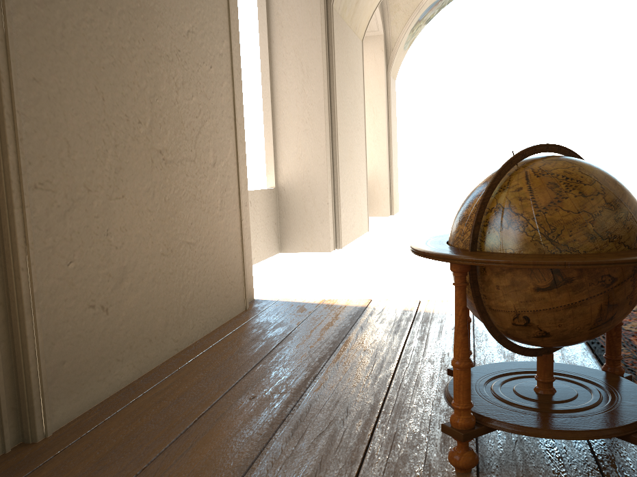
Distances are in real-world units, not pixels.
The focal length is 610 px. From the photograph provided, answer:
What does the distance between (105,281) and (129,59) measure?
5.02 ft

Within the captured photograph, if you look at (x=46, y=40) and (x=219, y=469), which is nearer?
(x=219, y=469)

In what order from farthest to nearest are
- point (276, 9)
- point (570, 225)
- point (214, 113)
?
point (276, 9)
point (214, 113)
point (570, 225)

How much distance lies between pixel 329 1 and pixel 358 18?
220 cm

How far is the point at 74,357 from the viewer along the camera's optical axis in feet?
11.5

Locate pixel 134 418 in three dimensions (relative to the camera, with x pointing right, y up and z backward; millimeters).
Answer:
(-1052, -1031, -3462)

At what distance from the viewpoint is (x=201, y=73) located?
5.25 meters

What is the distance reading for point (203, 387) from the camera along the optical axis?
3923 mm

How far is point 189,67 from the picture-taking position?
198 inches

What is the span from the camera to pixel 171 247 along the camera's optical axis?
15.3 feet

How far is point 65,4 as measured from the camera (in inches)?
137

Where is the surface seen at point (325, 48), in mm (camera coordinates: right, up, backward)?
(115, 3208, -10251)

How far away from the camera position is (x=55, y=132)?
338 cm

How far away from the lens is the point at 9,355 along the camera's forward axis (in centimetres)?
313

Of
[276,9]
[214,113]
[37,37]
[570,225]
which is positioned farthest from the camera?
[276,9]

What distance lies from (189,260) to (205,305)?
50 cm

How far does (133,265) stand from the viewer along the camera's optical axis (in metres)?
4.14

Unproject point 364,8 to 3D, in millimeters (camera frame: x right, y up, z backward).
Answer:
(943, 4737, -12532)

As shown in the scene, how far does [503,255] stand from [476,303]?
0.29 m

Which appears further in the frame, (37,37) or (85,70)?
(85,70)

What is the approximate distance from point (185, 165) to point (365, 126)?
9.05m

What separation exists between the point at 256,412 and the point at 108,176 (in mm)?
1753

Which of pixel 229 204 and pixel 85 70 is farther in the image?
pixel 229 204
